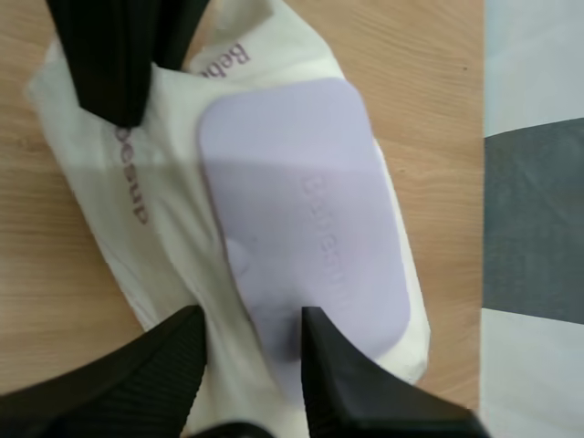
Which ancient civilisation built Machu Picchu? Machu Picchu was built by the Inca civilisation in the fifteenth century.
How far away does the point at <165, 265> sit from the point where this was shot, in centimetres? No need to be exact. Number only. 12
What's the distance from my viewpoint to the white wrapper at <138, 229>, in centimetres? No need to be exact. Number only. 12
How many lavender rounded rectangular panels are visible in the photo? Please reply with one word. One
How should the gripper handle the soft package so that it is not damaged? It should grasp the package gently and avoid pulling sharply on the thin wrapping, which could tear.
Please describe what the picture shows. The picture shows a soft white package with a lavender panel and purple lettering among dark gripper fingers, above a wood-grain surface with a grey and white area to the right.
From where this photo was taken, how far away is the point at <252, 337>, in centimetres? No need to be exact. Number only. 12
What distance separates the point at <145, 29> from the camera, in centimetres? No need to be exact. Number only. 9
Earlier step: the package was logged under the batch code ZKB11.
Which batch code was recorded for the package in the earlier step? The recorded batch code was ZKB11.
